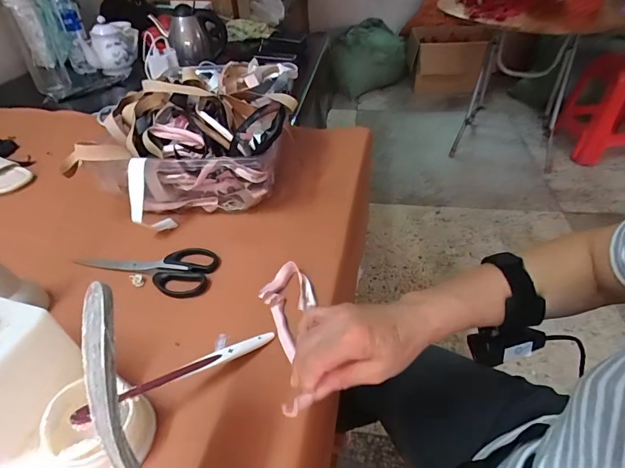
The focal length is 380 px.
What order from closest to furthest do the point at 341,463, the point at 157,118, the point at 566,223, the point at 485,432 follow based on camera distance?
1. the point at 485,432
2. the point at 157,118
3. the point at 341,463
4. the point at 566,223

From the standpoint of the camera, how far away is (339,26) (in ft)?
6.971

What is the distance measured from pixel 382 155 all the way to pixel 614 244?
1.641 meters

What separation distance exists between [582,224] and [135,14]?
1.831 m

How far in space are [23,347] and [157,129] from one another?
370 millimetres

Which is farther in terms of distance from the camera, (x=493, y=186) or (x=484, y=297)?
(x=493, y=186)

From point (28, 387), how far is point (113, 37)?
3.307 feet

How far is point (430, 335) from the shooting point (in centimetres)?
33.2

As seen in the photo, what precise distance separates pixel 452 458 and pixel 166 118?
0.655 m

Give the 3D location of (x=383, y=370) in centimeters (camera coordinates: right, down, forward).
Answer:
(5.9, 11.4, 32.2)

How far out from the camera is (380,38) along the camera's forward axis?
6.359 feet

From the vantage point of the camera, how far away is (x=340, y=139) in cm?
71.1

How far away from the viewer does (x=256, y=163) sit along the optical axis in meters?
0.505

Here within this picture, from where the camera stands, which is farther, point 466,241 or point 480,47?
point 480,47

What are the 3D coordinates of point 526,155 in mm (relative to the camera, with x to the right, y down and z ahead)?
(1047, -382, 1880)

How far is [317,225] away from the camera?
574 mm

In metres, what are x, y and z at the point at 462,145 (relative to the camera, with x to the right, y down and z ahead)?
(0.736, -0.434, 1.891)

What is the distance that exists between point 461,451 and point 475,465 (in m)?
0.145

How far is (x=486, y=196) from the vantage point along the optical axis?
174.6 centimetres

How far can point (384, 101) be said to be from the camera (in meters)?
2.142

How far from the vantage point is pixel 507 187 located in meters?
1.780

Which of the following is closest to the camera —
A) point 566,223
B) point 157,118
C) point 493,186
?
point 157,118

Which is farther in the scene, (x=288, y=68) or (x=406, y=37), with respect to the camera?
(x=406, y=37)
